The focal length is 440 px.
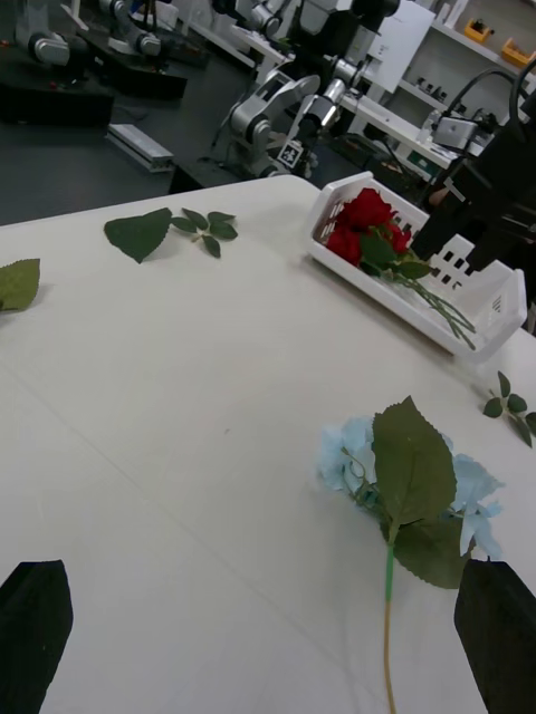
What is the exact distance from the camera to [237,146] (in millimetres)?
2239

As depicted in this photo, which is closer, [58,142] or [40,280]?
[40,280]

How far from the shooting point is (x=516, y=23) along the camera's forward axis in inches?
174.31

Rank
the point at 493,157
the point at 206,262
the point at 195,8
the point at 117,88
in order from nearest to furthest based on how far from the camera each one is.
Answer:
the point at 493,157 < the point at 206,262 < the point at 117,88 < the point at 195,8

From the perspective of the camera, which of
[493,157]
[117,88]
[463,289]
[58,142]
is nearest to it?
[493,157]

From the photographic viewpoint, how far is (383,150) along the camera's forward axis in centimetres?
498.6

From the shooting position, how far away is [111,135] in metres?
2.597

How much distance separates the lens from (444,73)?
16.117 feet

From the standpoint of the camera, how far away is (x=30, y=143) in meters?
2.244

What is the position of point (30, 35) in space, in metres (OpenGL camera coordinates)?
(-1.271, 1.749, -2.345)

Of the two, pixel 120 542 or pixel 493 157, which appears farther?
pixel 493 157

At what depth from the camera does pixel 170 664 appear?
26.3cm

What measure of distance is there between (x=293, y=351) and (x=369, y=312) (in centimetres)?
21.8

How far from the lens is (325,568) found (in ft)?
1.155

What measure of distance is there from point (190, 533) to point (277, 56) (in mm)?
3004

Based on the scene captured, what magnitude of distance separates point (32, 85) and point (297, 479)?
2.733 meters

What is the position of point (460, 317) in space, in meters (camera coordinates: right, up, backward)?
(0.359, 0.074, -0.804)

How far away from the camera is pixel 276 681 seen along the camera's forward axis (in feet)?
0.918

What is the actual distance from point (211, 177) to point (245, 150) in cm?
24.6

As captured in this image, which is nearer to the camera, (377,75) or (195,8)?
(377,75)

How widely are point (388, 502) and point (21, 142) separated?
2611 millimetres

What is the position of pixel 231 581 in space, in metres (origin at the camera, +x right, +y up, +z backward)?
(-0.024, -0.162, -0.313)

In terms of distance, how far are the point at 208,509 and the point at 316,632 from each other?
11.8 cm
